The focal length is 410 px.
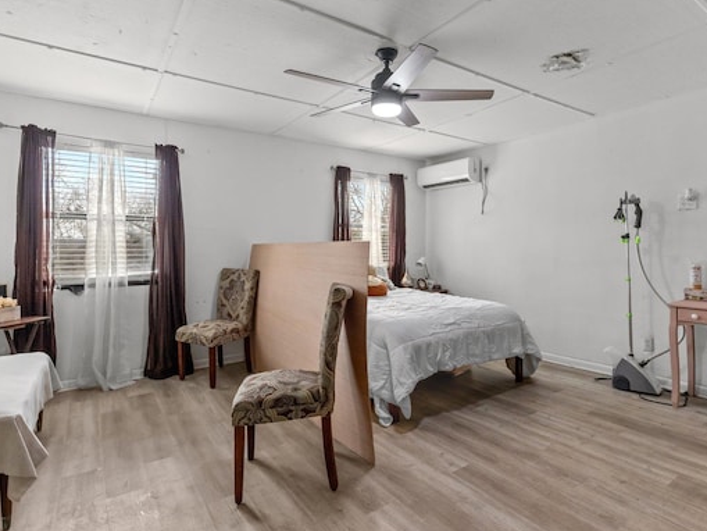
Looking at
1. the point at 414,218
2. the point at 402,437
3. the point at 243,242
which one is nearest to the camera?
the point at 402,437

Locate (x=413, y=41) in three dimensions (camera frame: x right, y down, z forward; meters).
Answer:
(0.37, -1.38, 2.48)

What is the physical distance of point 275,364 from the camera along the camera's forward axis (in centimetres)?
368

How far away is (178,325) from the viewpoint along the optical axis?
4.23 metres

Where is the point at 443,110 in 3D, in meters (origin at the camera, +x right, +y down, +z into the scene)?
(0.85, -1.44, 3.77)

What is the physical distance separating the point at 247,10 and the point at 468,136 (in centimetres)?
311

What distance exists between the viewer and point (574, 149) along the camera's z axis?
164 inches

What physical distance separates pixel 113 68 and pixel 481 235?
415cm

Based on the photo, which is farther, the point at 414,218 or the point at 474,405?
the point at 414,218

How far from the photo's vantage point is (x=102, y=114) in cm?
395

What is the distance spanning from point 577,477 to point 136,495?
234 centimetres

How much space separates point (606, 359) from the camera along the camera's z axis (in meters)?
4.00

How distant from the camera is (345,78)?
312 cm

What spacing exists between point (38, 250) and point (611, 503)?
444 centimetres

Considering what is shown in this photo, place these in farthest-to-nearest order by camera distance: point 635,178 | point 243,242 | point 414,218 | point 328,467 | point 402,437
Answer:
point 414,218 > point 243,242 > point 635,178 > point 402,437 > point 328,467

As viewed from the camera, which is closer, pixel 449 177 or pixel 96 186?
pixel 96 186

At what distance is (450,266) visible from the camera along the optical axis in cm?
571

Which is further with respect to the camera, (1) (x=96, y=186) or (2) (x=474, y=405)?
(1) (x=96, y=186)

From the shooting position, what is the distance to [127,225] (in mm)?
4105

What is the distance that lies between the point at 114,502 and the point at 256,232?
3.00m

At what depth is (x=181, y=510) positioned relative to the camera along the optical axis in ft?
6.93

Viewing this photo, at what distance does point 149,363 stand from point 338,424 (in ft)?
7.52

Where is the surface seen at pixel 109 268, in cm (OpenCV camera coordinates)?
(-222, 3, 398)
